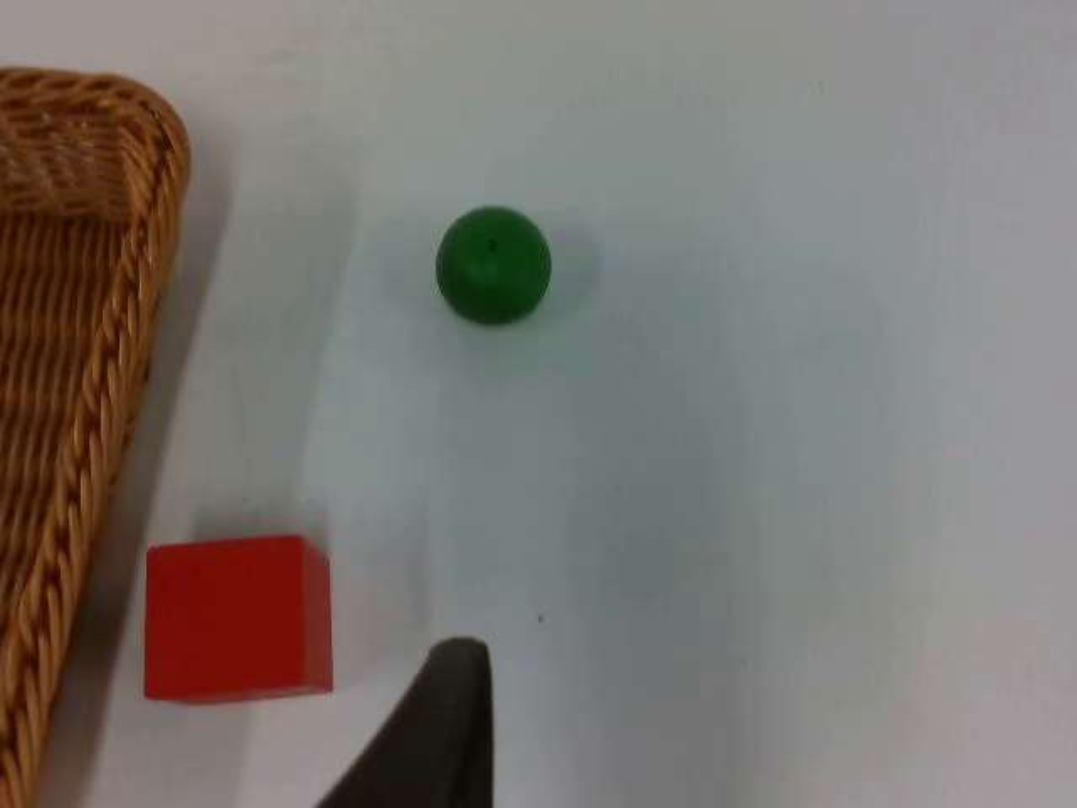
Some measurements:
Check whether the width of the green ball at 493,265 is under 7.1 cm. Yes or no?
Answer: Yes.
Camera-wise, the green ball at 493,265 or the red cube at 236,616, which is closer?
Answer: The red cube.
